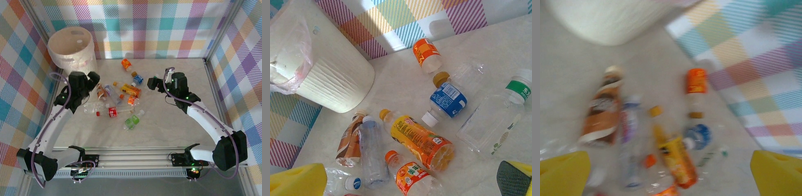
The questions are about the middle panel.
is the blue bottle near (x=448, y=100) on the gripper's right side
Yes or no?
yes
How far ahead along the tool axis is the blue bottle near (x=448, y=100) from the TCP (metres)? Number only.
0.230
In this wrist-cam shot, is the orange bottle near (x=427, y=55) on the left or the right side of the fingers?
right
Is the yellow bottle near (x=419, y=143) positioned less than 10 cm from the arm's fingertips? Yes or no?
no
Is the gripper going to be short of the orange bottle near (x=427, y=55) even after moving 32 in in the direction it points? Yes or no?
no
